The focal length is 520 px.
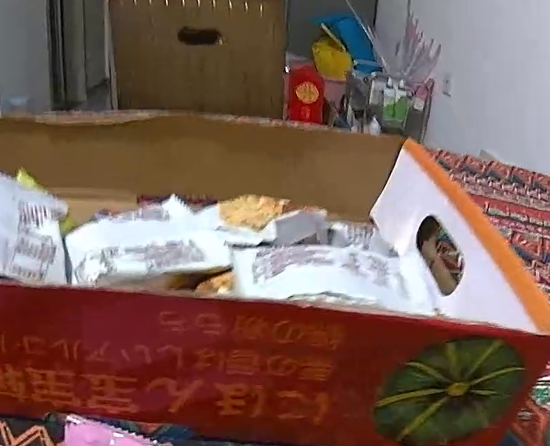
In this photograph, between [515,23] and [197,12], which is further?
[515,23]

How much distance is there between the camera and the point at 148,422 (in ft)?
0.58

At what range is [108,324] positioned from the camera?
0.501ft

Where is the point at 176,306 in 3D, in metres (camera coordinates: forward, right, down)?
(0.151, -0.029, 0.025)

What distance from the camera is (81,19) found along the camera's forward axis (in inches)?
145.70

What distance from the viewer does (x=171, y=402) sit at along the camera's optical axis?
17.2cm

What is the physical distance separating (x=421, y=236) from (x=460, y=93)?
61.62 inches

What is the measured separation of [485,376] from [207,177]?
252 millimetres

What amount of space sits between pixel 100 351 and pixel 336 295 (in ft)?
0.27

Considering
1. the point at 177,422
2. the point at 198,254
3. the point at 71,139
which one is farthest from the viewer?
the point at 71,139

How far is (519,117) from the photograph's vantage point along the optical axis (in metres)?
1.29

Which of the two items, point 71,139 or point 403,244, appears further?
point 71,139

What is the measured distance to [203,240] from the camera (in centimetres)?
23.1

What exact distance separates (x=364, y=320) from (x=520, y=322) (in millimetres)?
79

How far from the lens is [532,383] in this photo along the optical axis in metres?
0.17

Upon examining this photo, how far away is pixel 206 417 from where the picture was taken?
17.7cm

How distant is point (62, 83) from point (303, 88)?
7.689 feet

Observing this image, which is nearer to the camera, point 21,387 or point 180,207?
point 21,387

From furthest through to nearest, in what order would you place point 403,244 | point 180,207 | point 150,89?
point 150,89 → point 403,244 → point 180,207

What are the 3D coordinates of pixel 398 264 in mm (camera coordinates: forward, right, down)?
(216, 53, 16)

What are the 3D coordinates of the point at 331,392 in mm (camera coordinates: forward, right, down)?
(172, 21, 57)

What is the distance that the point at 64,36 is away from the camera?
134.40 inches

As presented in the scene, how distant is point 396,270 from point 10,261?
0.15 metres
